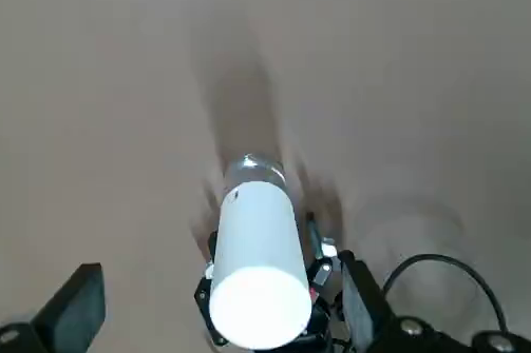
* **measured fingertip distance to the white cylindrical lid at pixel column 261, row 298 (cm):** 8.4
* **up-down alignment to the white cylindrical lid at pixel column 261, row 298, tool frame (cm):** down: 5.2
